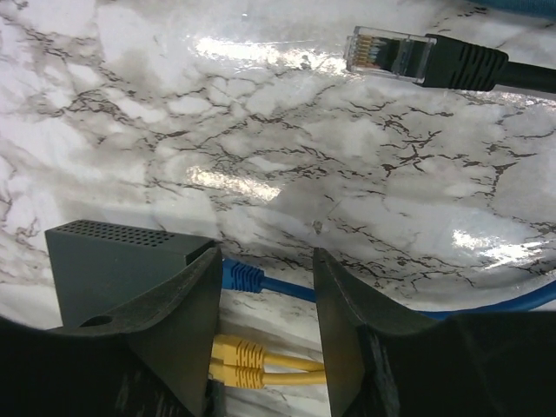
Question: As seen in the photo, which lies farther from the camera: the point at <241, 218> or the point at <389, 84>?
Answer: the point at <241, 218>

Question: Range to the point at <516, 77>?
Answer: around 0.096 meters

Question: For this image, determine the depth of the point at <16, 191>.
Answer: around 0.232 meters

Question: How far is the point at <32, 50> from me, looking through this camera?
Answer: around 0.189 meters

